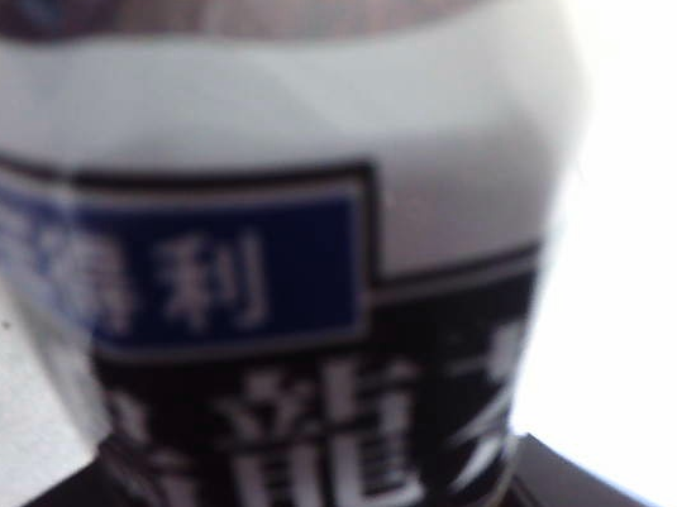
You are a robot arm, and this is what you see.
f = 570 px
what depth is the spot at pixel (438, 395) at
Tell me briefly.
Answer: Measured from the camera, the spot at pixel (438, 395) is 8.8 cm away.
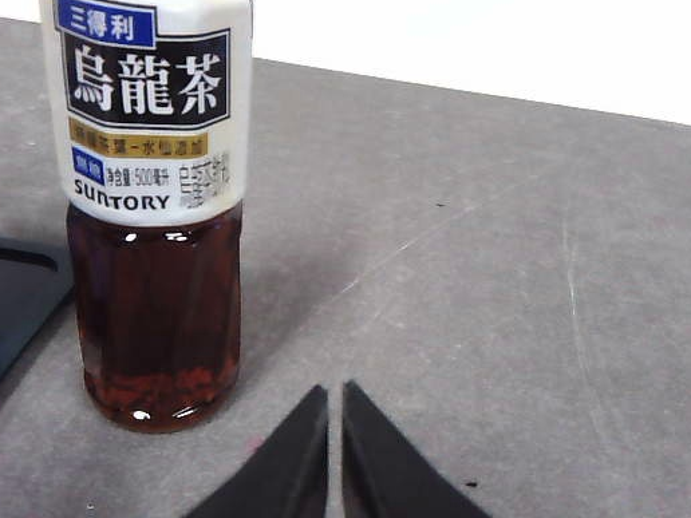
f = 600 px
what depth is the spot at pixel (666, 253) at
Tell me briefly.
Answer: Measured from the camera, the spot at pixel (666, 253) is 43.1 cm away.
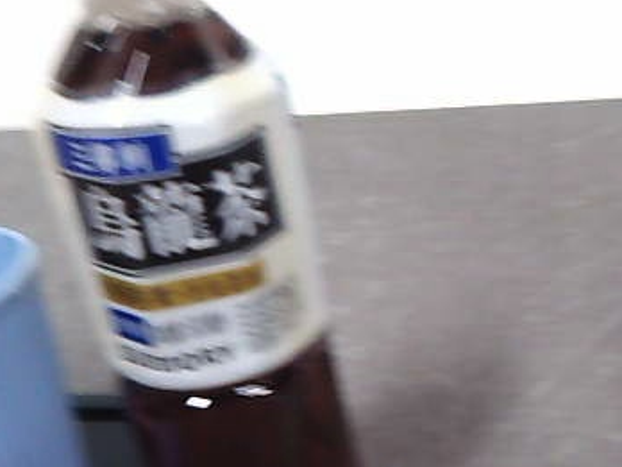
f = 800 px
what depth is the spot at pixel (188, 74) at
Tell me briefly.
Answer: Measured from the camera, the spot at pixel (188, 74) is 18.4 cm away.
